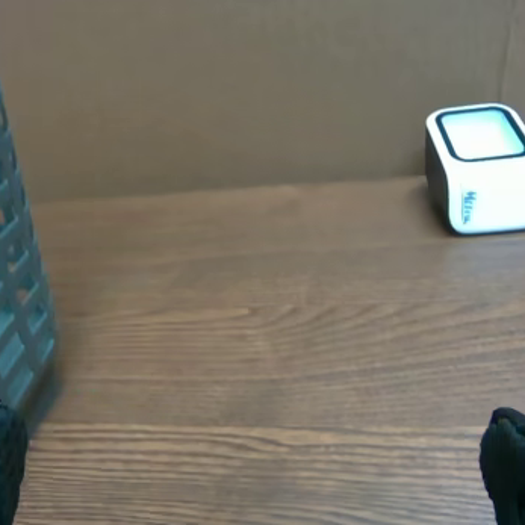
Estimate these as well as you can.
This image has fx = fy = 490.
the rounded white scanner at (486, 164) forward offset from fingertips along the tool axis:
362mm.
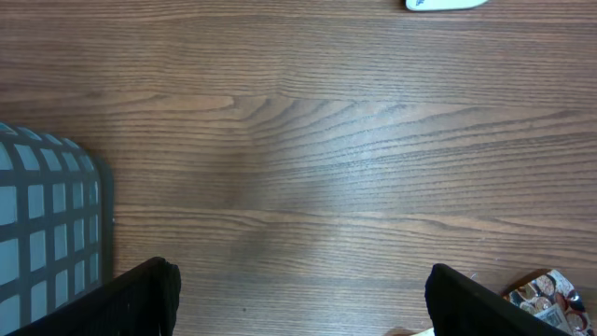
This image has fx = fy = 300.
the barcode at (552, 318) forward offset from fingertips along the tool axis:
151mm.
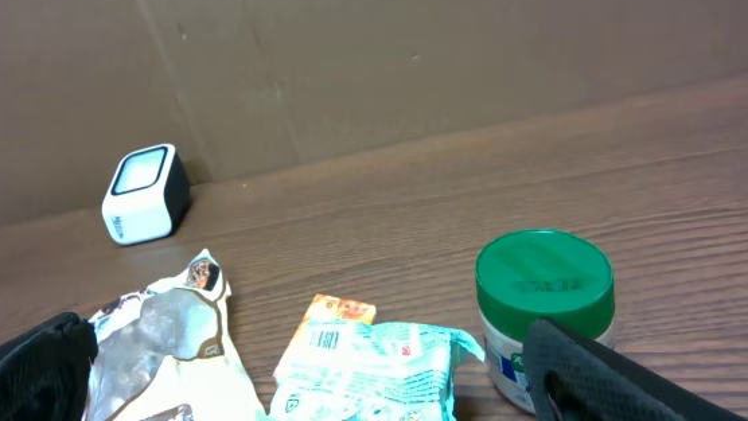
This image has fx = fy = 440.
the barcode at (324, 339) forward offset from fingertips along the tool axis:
139mm.
